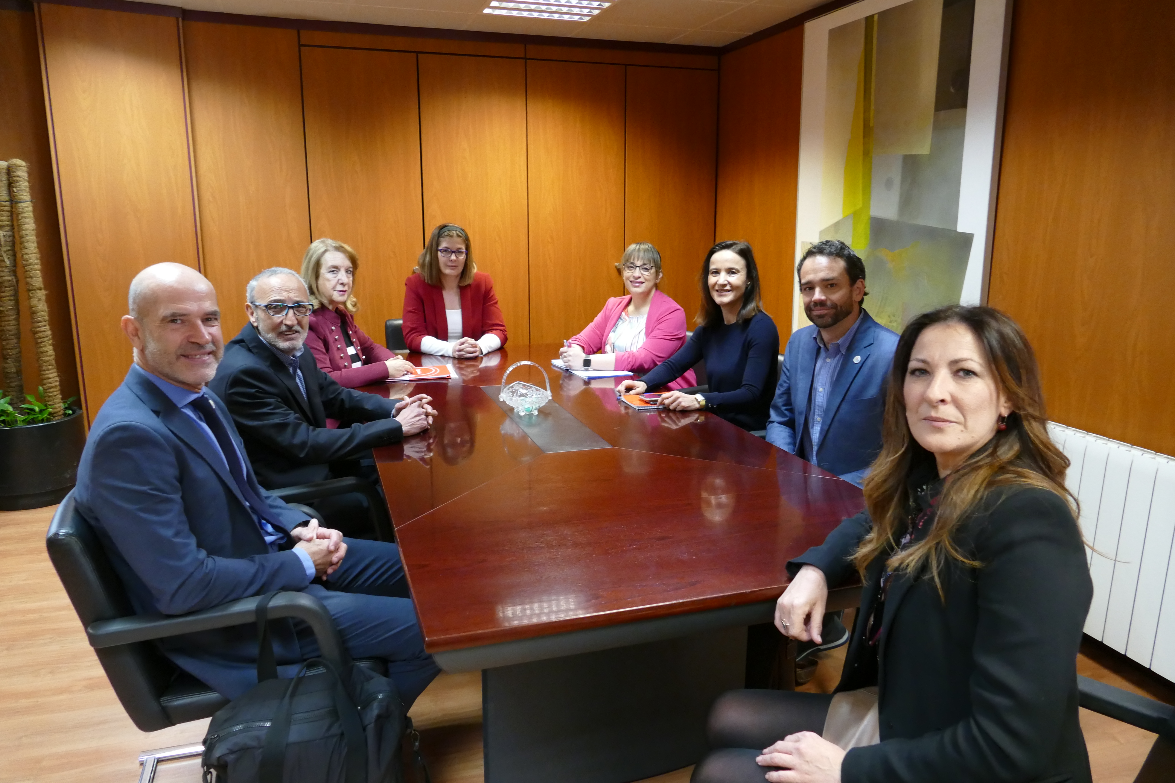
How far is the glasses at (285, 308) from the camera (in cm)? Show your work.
Opposite edges: (251, 304), (314, 304)
Physical span ≈ 17.1 cm
Apparent span = 314 - 251 = 63 px
Focal length ≈ 820 px
Distance from the camera = focal length · physical span / apparent span = 820 · 17.1 / 63 = 222.6 cm
